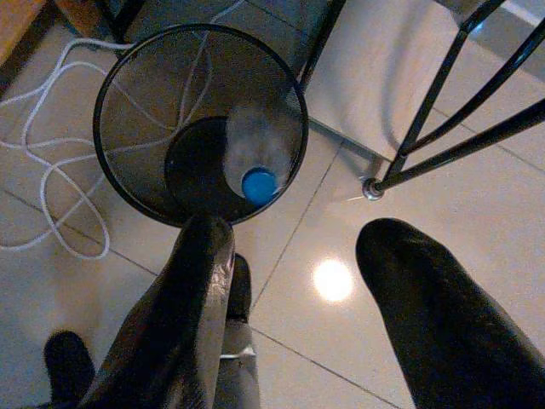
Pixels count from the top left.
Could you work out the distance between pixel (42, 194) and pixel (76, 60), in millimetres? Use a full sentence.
Pixel (76, 60) lies at a distance from pixel (42, 194) of about 255 millimetres.
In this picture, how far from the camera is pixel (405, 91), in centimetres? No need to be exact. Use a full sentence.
Measured from the camera, pixel (405, 91) is 60 centimetres away.
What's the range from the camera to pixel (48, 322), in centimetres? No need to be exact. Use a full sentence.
Pixel (48, 322) sits 58 centimetres from the camera.
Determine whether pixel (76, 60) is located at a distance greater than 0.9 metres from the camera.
nope
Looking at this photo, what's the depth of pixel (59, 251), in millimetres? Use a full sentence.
Relative to the camera, pixel (59, 251) sits at a depth of 600 millimetres.
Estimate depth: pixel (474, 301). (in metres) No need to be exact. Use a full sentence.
Pixel (474, 301) lies at roughly 0.06 metres from the camera.
